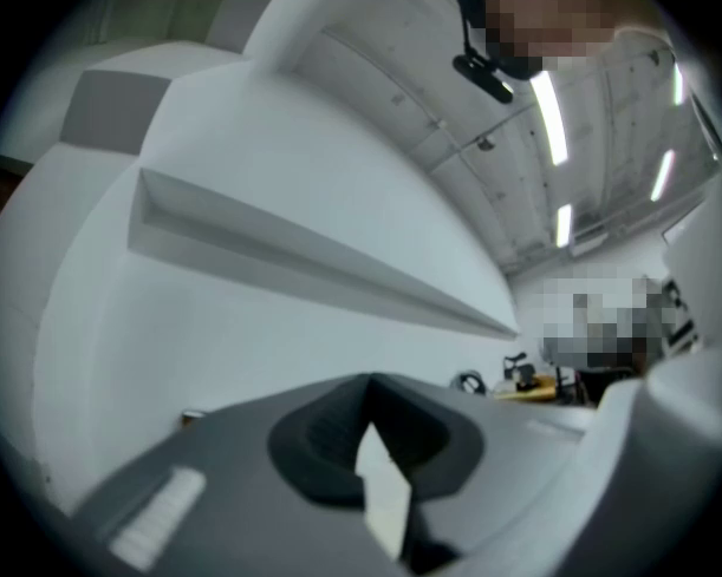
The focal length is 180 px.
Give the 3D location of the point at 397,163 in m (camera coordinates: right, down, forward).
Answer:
(0.278, -0.973, 1.189)

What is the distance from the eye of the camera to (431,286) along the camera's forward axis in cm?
81.2

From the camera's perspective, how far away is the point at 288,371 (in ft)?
1.51

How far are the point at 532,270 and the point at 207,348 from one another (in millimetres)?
5567

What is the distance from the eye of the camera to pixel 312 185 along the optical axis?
0.53m

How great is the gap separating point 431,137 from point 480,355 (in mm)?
2141

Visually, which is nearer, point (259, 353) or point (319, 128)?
point (259, 353)

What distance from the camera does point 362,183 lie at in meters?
0.73

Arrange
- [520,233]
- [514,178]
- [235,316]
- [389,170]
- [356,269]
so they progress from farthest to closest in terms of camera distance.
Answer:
[520,233], [514,178], [389,170], [356,269], [235,316]

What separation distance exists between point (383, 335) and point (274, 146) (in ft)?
2.70

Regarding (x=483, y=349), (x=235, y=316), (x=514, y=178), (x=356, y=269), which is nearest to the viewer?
(x=235, y=316)

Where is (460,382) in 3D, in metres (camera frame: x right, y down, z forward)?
(0.563, 0.546, 0.869)

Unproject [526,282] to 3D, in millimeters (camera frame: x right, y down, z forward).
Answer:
(4105, -131, 3440)

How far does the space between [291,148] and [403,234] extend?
590 millimetres

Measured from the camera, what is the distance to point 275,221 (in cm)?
43.3

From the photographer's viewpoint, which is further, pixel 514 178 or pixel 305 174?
pixel 514 178

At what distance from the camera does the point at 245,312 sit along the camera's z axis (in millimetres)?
438

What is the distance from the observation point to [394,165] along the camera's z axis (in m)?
1.12

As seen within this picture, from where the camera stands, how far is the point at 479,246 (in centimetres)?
222.3

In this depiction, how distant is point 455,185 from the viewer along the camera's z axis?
184.0 centimetres

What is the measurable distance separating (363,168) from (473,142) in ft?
4.73

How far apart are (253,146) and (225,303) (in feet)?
1.60
